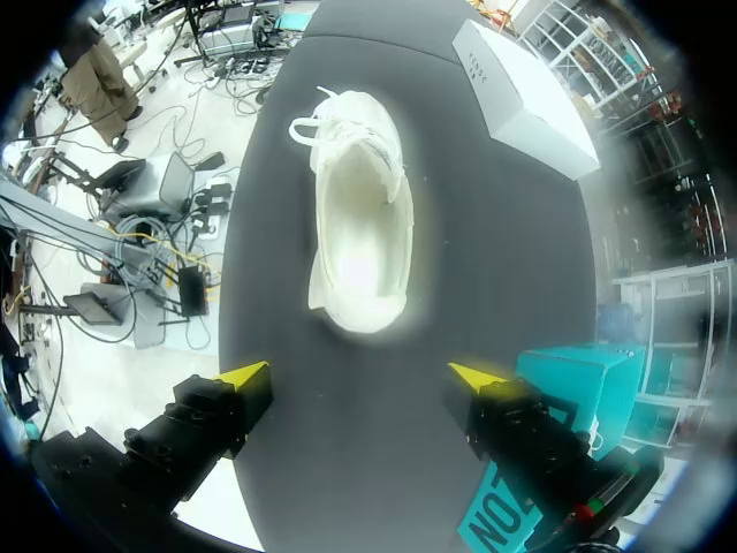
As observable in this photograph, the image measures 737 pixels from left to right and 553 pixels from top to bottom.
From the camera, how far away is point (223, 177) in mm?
850

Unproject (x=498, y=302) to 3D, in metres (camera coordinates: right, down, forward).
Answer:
(0.190, 0.032, 0.300)

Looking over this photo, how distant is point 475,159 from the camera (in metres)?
0.32

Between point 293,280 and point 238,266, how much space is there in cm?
6.6

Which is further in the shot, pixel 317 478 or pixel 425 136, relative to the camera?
pixel 425 136

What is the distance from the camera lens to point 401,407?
264 mm

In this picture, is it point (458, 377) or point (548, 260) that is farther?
point (548, 260)

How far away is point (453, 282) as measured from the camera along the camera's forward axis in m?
0.29

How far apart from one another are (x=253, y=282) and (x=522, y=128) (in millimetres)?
473

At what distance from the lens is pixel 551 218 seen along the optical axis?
1.125 feet

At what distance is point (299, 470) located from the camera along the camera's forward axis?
0.23 m

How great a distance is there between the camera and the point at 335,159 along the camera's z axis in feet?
0.53

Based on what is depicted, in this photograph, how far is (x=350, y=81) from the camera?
30.1 centimetres

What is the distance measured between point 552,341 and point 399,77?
0.54 metres

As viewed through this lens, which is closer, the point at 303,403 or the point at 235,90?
the point at 303,403

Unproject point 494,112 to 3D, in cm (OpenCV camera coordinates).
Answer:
(23.6, -29.7, 30.8)

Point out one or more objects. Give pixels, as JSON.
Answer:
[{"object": "shoe", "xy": [359, 230]}, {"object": "teal shoebox", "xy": [586, 381]}]

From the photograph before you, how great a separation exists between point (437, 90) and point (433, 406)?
51.1 centimetres
